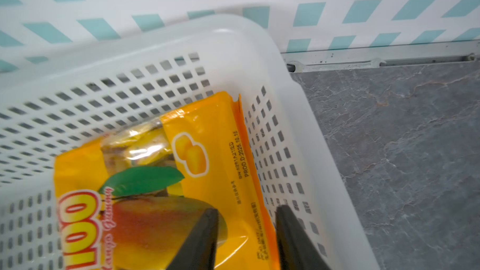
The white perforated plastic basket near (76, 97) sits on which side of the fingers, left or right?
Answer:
left
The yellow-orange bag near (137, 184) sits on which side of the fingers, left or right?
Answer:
left
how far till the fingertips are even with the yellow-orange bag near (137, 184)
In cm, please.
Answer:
about 3.3 cm
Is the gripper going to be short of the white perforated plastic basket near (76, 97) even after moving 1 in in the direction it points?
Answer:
yes
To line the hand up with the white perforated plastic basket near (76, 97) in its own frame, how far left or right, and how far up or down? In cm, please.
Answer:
13.6 cm left; 4.1 cm up
